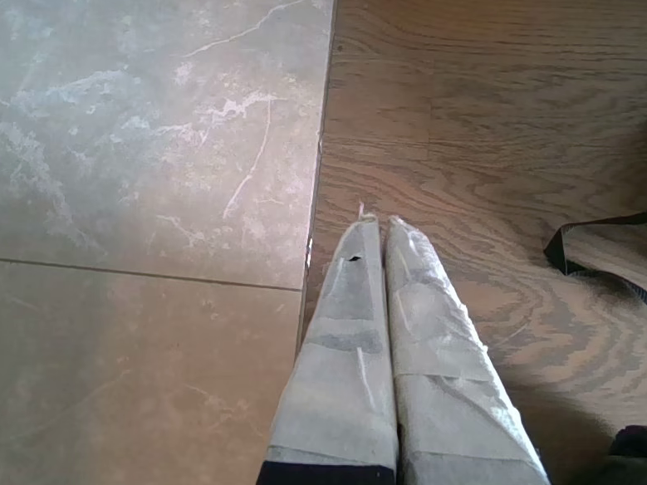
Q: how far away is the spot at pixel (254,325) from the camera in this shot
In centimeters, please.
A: ~61.2 centimeters
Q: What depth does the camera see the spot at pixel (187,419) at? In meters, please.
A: ~0.591 meters
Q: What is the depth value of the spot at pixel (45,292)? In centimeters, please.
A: ~62.1 centimeters
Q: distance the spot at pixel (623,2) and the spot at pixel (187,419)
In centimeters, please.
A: ~73.1 centimeters
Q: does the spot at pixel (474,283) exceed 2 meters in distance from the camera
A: No
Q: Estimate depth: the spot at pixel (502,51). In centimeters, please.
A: ~66.5 centimeters
